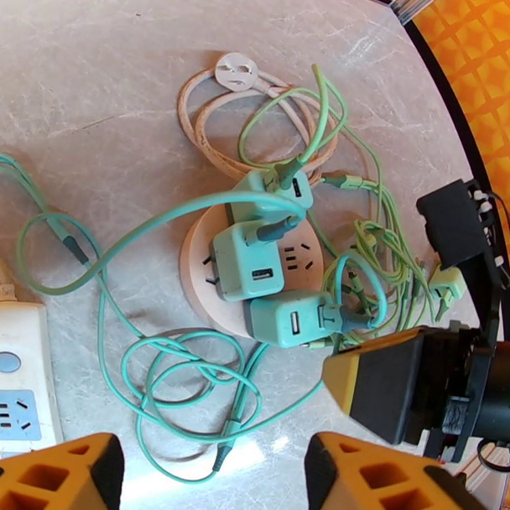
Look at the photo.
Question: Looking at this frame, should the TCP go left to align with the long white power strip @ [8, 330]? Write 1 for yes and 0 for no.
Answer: 1

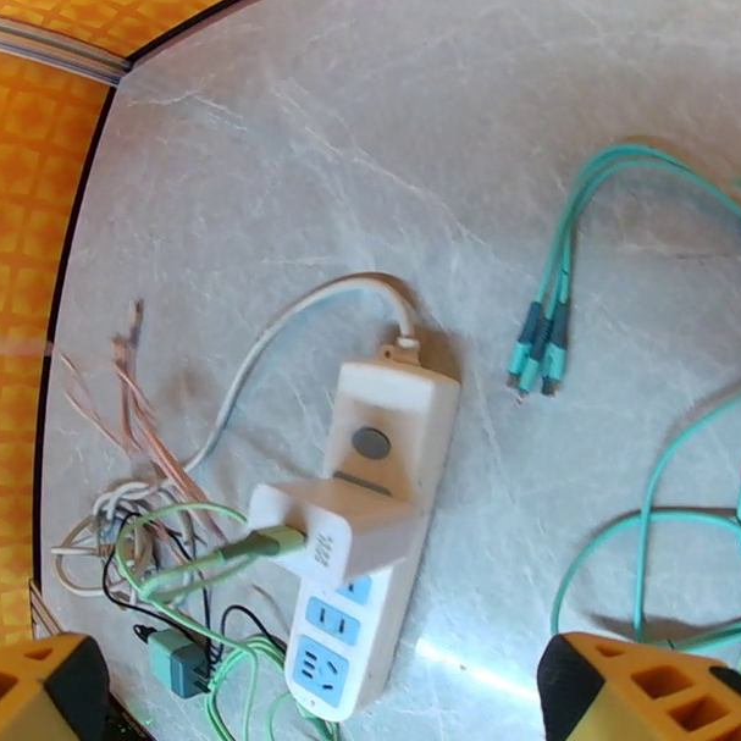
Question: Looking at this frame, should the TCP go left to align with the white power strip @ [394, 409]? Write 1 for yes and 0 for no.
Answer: 0

